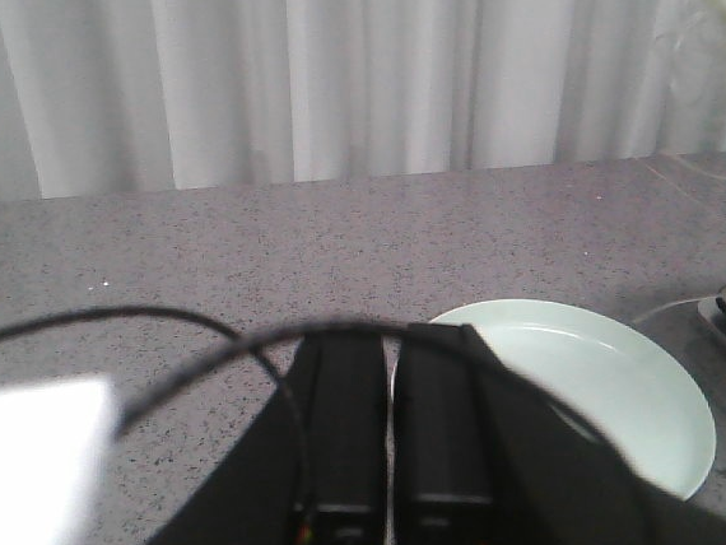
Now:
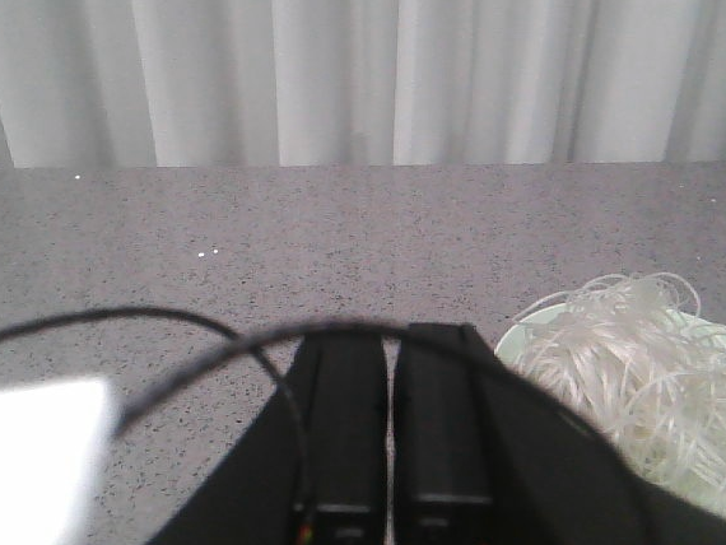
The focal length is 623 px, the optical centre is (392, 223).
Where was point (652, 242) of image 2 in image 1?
[544, 241]
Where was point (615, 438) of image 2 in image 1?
hidden
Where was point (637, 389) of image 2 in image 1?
hidden
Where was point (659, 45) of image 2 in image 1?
[539, 53]
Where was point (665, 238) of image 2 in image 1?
[556, 236]
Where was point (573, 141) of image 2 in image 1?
[469, 148]
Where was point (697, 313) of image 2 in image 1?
[585, 306]
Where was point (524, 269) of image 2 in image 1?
[425, 276]
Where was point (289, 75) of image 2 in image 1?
[178, 95]
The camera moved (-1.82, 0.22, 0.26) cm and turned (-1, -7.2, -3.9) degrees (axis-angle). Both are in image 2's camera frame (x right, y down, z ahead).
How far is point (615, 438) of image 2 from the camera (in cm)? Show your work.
In image 1: hidden, so can't triangulate
Depth: about 29.4 cm
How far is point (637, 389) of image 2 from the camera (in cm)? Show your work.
In image 1: hidden, so can't triangulate
Depth: about 29.9 cm
